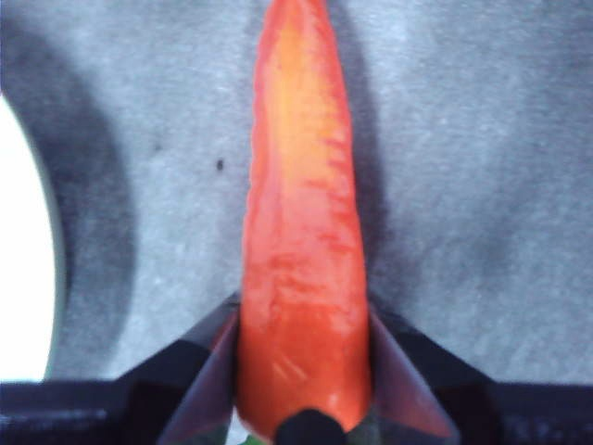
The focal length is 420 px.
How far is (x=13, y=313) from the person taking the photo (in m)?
0.158

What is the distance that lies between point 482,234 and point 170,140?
0.110 m

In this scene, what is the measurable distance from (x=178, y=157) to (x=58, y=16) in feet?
0.240

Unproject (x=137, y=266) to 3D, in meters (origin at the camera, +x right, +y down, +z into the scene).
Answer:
(-0.060, 0.016, 0.151)

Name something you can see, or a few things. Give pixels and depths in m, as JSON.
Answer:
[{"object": "carrot", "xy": [302, 240], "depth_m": 0.102}]

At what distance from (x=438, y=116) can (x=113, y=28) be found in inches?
4.75

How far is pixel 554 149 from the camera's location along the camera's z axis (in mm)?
128

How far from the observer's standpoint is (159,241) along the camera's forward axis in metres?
0.150

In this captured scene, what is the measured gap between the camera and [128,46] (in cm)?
15.3

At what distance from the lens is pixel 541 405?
79mm

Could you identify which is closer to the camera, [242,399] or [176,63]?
[242,399]

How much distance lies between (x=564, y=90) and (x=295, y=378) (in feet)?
0.381

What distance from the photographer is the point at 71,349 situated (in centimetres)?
15.4

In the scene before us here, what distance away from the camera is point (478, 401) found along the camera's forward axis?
73 millimetres

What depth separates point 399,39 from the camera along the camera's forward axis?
137 millimetres

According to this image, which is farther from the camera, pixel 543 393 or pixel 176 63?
pixel 176 63

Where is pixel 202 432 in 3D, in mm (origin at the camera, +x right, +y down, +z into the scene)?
(-20, 41, 82)
